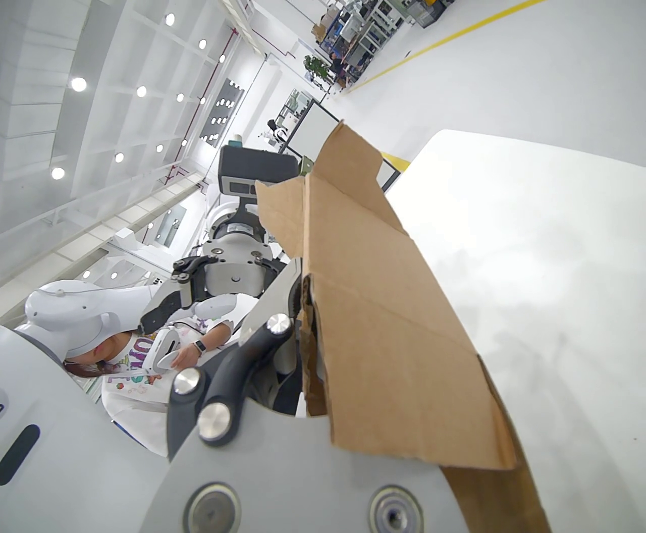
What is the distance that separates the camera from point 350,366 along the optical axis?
0.212 feet

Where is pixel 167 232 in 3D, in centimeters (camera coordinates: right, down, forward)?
(-347.4, -42.7, 560.6)

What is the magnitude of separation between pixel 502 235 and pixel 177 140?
7.298 m

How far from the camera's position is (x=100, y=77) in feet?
11.381

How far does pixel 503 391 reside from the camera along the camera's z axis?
0.221 meters

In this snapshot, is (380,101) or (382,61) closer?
(380,101)

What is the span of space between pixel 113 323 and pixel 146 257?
5315 millimetres

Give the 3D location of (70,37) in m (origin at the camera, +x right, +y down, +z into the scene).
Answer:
(-3.257, -2.841, 2.780)

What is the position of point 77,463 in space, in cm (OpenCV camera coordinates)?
(-31.5, 28.4, 27.4)

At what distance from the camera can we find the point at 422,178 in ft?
1.641

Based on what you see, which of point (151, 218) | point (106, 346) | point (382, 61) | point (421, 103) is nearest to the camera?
point (106, 346)

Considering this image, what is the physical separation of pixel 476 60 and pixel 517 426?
2114mm

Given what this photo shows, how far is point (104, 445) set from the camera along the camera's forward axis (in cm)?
31.8

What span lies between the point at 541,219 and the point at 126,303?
67.1 centimetres

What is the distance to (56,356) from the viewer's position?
362mm

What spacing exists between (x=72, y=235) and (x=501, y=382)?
6.123 metres

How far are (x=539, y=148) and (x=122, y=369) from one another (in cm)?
114.4

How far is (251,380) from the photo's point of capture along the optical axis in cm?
6.7

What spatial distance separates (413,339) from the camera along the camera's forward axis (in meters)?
0.079

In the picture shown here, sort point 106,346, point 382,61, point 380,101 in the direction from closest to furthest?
point 106,346 → point 380,101 → point 382,61

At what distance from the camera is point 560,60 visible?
3.063 feet

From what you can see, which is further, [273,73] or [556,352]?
[273,73]

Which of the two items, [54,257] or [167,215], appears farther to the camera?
[167,215]
